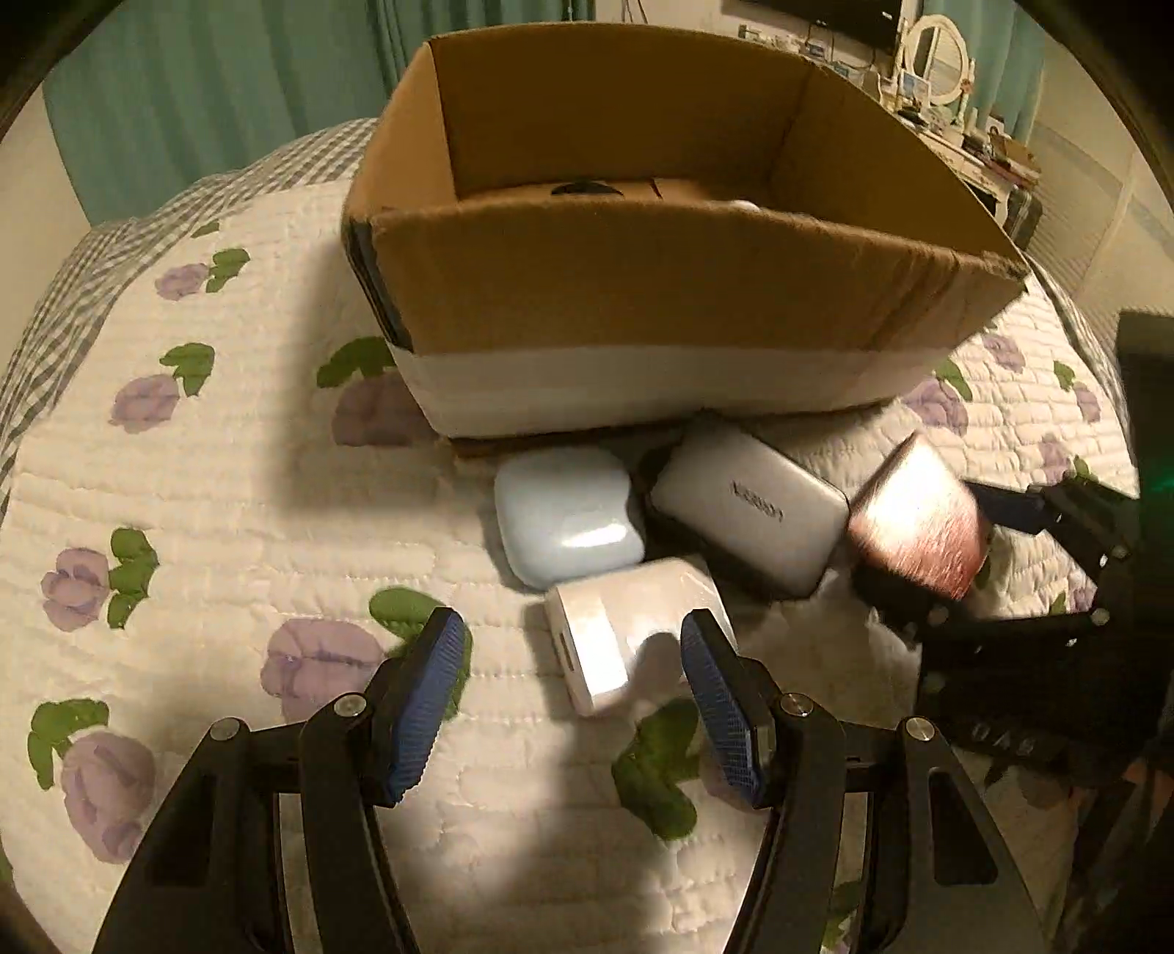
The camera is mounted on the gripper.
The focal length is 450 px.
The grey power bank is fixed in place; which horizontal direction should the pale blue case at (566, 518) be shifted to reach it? right
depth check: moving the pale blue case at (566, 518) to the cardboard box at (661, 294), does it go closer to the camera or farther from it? closer
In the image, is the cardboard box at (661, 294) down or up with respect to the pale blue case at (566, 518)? up
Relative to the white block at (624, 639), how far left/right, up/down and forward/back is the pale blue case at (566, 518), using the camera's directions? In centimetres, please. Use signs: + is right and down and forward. [-1.7, -3.4, +1.6]
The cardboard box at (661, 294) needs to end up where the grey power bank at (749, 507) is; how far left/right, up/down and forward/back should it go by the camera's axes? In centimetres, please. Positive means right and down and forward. [+3.5, +4.7, +4.1]
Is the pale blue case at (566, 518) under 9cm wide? yes
